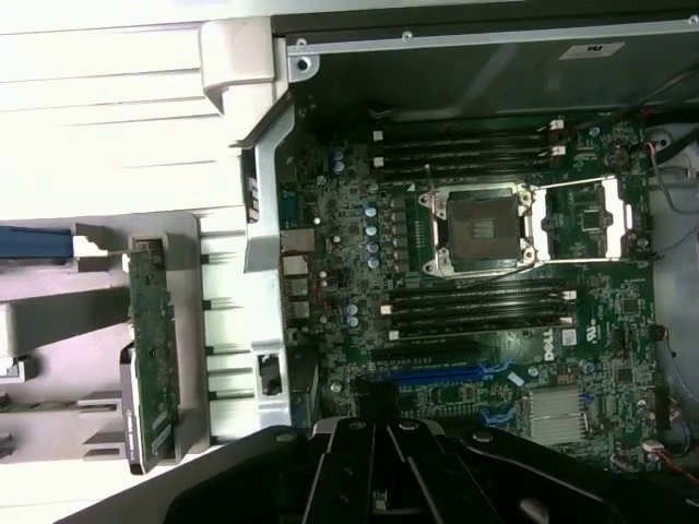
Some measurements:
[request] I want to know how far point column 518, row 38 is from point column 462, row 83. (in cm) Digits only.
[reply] 8.0
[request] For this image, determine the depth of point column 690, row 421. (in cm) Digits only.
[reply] 36.1
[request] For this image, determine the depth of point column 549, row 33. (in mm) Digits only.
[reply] 203
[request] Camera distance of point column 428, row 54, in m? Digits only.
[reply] 0.215
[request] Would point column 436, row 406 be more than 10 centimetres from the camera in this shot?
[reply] Yes
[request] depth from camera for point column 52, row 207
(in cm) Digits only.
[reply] 36.8
